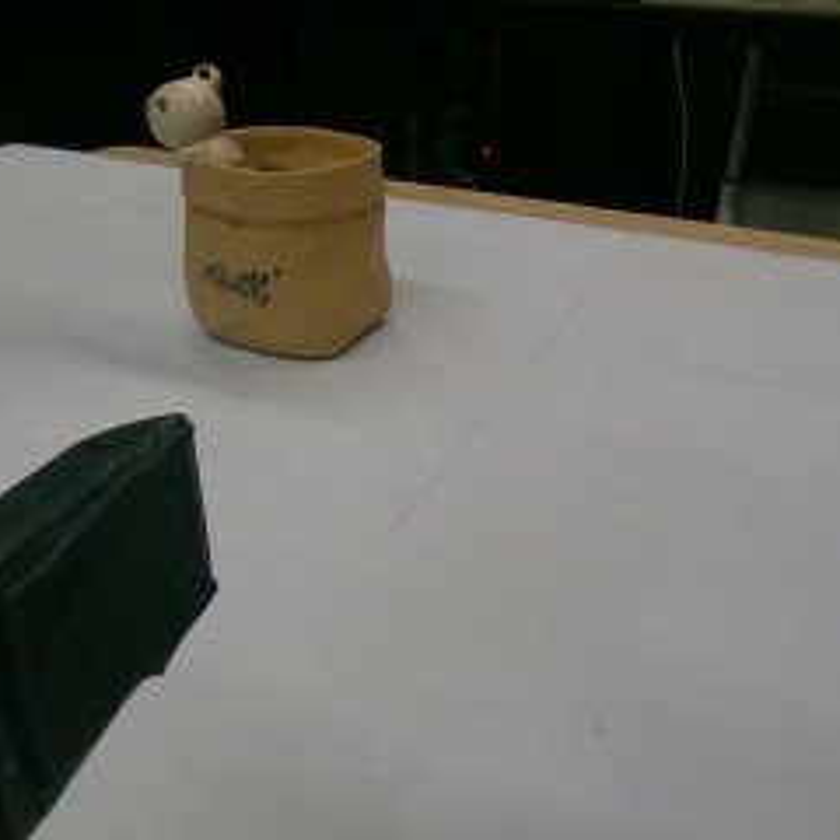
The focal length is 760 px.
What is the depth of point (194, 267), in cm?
30.6
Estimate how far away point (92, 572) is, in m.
0.07
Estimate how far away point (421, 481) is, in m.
0.24
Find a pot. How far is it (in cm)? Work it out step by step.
Position in the image: (285, 239)
Opposite edges: (187, 243), (383, 243)
Size in pixels = 383 - 187 = 196 px
Real size ~ 7.7 cm
Distance = focal length * real size / size in pixels = 760 * 7.7 / 196 = 29.9 cm
